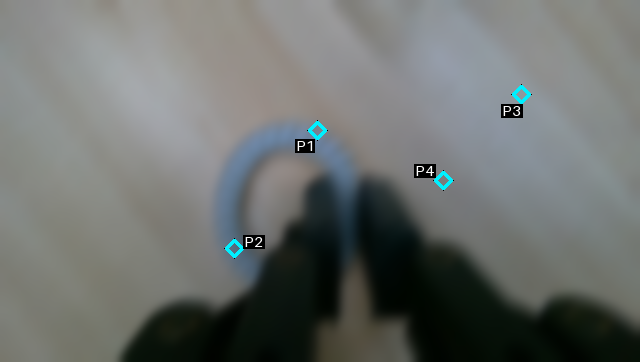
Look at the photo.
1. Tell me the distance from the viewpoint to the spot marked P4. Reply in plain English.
The depth of the spot marked P4 is 4.3 in.
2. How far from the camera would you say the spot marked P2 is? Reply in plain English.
From where the picture was taken, the spot marked P2 is about 3.8 in away.
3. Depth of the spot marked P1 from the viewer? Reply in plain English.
In this image, the depth of the spot marked P1 is roughly 4.3 in.
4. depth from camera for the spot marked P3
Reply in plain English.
Along the camera's viewing axis, the spot marked P3 is 4.3 in out.
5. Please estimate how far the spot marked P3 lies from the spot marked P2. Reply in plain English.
The actual distance between the spot marked P3 and the spot marked P2 is close to 4.2 in.
